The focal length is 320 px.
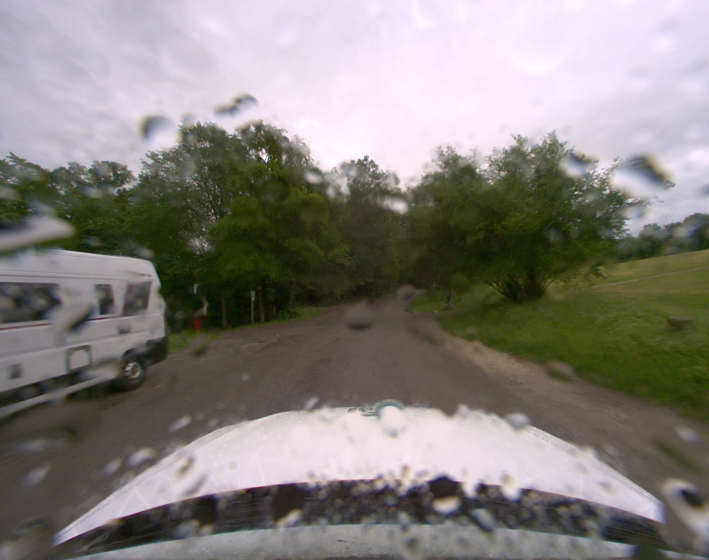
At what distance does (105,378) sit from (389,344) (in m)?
6.02

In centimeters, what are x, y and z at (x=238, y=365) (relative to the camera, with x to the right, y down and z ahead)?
(-247, 182, 688)

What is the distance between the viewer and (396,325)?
13344mm

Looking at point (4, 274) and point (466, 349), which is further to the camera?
point (466, 349)

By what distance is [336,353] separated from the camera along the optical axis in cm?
762

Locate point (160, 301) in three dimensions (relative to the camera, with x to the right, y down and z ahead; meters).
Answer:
(-4.00, 0.45, 6.77)

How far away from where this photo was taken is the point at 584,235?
36.7 feet

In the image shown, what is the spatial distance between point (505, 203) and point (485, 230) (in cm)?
190

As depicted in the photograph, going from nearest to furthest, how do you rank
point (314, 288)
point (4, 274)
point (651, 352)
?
point (4, 274) < point (651, 352) < point (314, 288)

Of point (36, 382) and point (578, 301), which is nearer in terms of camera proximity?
point (36, 382)

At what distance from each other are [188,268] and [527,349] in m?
24.7

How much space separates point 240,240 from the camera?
19201 millimetres

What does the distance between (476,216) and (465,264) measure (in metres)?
1.79

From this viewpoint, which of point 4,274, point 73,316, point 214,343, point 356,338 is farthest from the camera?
point 214,343

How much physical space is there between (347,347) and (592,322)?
6.31 metres

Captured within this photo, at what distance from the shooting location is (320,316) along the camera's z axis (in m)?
20.3

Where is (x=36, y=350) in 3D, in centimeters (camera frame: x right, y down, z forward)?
(-414, 91, 432)

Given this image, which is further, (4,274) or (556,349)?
(556,349)

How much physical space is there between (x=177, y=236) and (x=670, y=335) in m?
28.7

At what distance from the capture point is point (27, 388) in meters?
4.15

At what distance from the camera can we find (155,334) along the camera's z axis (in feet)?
21.3

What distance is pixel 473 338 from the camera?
10095 millimetres

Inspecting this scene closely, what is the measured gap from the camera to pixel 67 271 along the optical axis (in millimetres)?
4923
